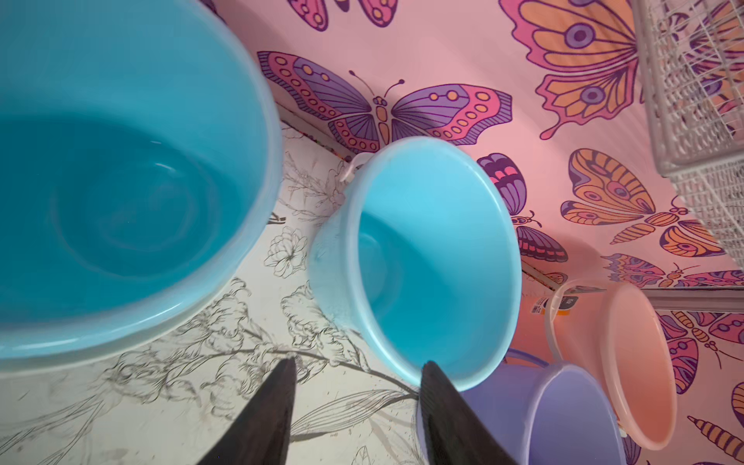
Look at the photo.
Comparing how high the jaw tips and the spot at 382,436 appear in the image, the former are higher.
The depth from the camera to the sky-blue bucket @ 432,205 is 12.9 inches.
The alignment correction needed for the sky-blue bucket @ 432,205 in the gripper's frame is 3.6 inches right and 1.4 inches down.
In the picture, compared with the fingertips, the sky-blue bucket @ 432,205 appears higher.
